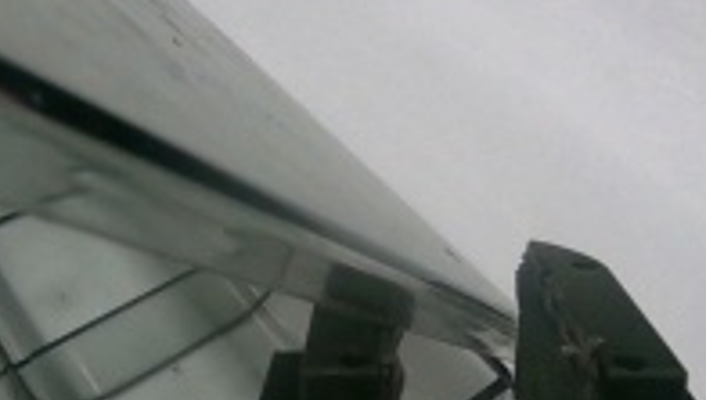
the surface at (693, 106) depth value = 24.5 cm
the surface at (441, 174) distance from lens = 21.7 cm
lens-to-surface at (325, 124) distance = 22.8 cm
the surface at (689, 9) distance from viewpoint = 28.4 cm
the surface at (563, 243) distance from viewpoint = 20.2 cm
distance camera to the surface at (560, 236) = 20.4 cm
